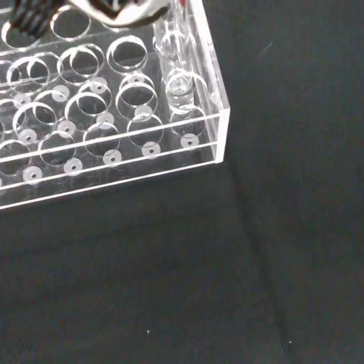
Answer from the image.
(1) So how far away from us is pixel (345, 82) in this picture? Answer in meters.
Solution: Around 0.298 meters
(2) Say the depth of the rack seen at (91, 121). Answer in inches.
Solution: Around 10.8 inches
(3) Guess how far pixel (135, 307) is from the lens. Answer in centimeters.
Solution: Around 26.1 centimeters
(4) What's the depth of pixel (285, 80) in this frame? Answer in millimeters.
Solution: Around 300 millimeters
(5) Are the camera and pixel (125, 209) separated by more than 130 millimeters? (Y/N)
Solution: Y
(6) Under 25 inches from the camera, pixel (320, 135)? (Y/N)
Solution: Y
